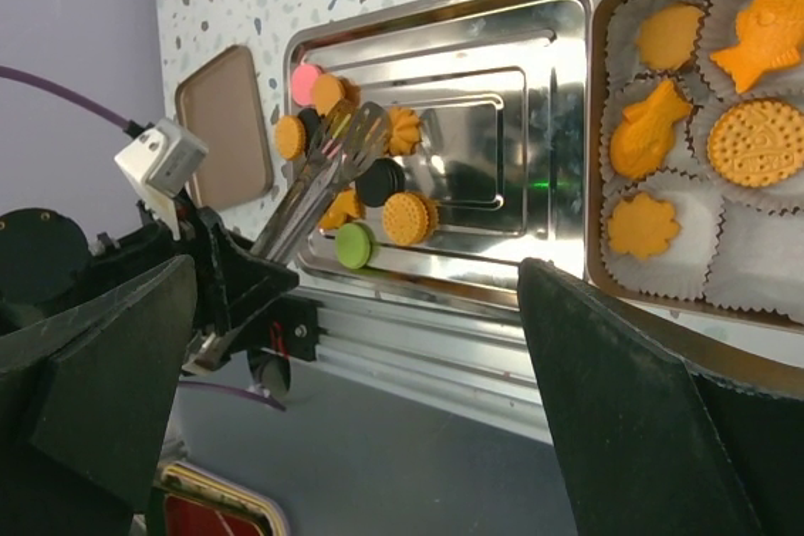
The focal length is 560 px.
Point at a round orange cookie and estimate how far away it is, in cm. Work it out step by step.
Pixel: (754, 145)
Edges: (755, 100), (755, 186)
Apparent span = 186 - 100 = 86 px
Real span ≈ 4.7 cm
Distance = focal length · real span / apparent span = 560 · 4.7 / 86 = 30.6 cm
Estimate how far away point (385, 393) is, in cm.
54.9
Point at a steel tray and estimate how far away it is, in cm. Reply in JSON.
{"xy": [486, 59], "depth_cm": 44.0}
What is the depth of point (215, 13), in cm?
71.4
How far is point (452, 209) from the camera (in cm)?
47.6
